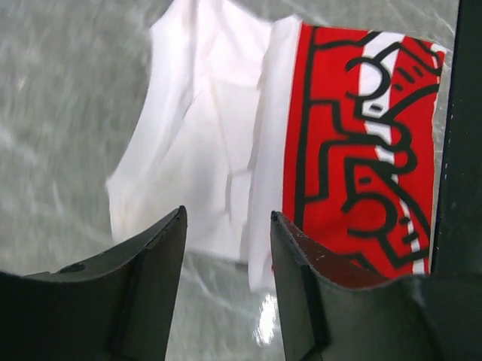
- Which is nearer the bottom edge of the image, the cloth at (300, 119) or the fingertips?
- The fingertips.
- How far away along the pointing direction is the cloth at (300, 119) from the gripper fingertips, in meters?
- About 0.117 meters.
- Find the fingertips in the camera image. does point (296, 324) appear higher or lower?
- Lower.
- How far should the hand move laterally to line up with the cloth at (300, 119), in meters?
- Right by 0.055 meters.
